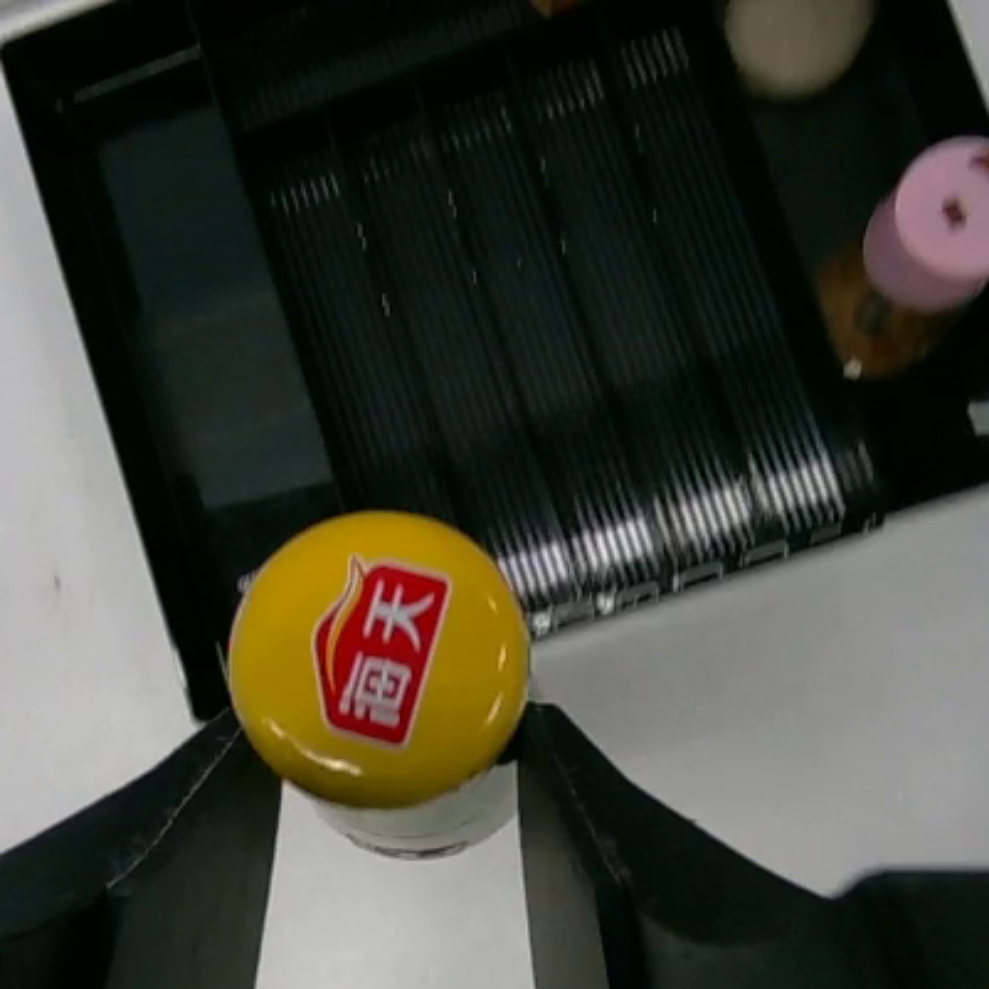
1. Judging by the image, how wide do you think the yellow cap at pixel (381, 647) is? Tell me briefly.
It's about 33 mm across.
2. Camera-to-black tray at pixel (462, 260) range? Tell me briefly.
It's roughly 443 mm from the lens.
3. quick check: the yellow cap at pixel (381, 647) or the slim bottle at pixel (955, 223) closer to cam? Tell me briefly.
The yellow cap is closer to the camera.
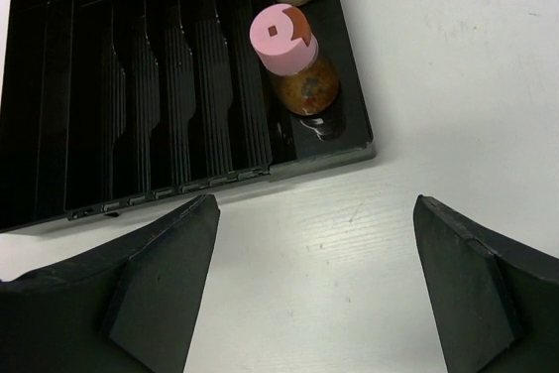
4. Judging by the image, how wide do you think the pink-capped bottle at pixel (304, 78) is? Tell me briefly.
It's about 45 mm across.
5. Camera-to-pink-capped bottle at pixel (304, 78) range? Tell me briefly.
It's roughly 339 mm from the lens.
